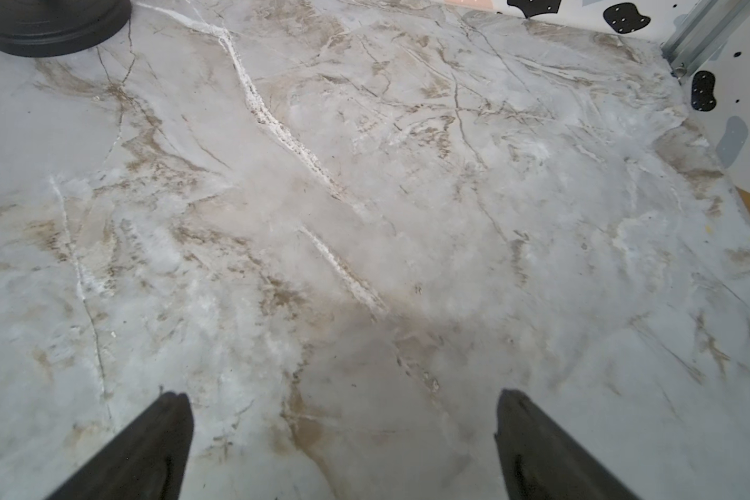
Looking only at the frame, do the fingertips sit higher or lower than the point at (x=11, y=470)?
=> higher
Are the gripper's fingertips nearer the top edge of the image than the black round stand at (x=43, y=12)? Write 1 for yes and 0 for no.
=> 0
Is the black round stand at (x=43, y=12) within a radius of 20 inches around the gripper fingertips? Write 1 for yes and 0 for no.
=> 1
